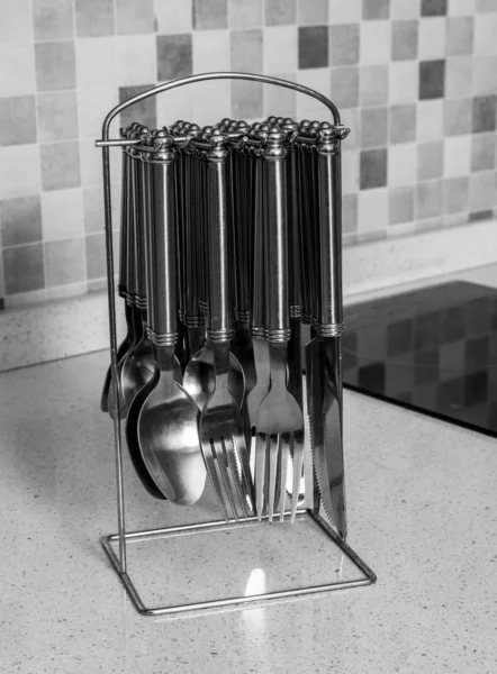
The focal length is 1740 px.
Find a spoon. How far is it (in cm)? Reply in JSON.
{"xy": [164, 393], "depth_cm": 89.2}
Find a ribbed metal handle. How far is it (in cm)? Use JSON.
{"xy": [277, 238], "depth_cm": 86.0}
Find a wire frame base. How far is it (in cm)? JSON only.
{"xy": [233, 599], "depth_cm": 87.3}
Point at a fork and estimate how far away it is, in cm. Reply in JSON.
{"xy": [279, 333], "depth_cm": 87.1}
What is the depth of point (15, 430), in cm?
110.0
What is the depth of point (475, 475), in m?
1.015
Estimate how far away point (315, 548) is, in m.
0.934
